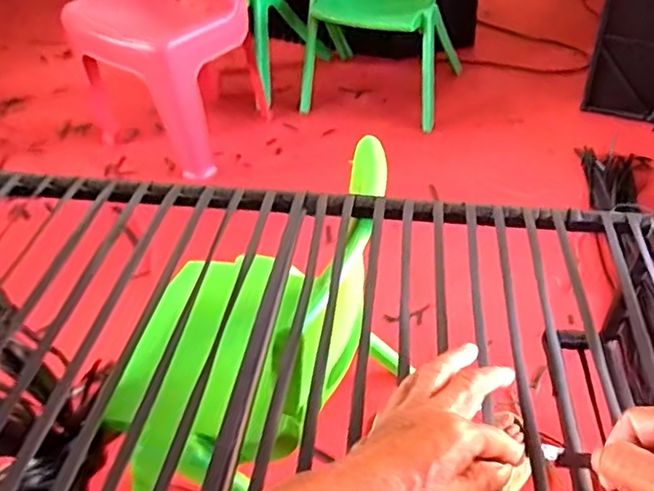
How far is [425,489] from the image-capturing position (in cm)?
28.5

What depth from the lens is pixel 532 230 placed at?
512mm

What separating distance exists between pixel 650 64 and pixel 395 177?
73.3 cm

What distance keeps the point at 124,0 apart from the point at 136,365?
1.031 metres

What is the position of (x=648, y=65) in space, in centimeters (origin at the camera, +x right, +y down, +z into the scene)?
(82.7, -46.6, 144.8)

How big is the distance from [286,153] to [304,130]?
104 millimetres

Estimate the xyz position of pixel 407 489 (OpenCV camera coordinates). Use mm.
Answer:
(39, 118, 282)

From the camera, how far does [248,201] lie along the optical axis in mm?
566

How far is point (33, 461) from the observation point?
0.710 metres

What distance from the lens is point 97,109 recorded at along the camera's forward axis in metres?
1.720

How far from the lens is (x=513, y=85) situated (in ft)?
5.702

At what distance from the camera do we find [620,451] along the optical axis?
270 millimetres

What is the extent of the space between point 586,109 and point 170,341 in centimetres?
128.4

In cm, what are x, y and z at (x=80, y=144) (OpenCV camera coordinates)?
(-58.5, -24.2, 165.4)

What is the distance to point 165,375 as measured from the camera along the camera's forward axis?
79.4 cm

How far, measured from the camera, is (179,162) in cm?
152.6
